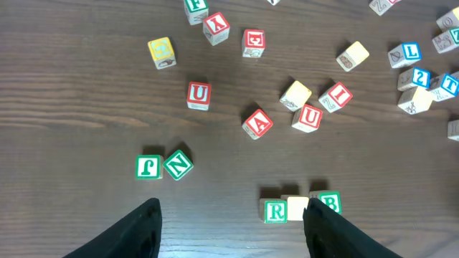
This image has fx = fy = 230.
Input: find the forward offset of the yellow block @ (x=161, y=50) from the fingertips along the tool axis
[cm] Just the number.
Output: 27.1
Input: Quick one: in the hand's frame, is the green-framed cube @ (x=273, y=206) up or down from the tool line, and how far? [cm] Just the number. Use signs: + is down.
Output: 15.4
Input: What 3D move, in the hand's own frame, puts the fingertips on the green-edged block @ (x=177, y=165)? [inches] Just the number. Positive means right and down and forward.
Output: [-2.7, 4.0, 7.0]
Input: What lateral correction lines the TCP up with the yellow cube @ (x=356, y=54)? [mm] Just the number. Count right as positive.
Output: 196
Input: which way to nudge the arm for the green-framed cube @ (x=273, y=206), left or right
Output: right
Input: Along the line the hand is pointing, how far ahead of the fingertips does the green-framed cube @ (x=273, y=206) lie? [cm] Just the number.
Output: 15.9
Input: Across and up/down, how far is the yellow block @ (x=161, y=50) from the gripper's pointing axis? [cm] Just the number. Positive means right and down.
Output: [-9.7, -2.8]
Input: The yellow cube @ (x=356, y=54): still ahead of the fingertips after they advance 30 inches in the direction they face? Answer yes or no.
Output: no
